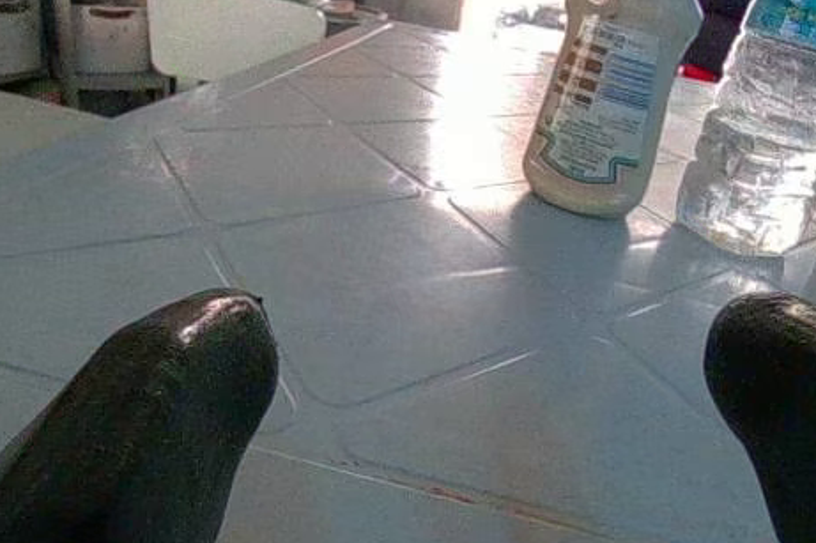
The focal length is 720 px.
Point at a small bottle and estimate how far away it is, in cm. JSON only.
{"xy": [611, 50], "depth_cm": 29.8}
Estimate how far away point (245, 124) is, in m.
0.36
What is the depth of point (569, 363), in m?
0.22
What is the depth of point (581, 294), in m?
0.26
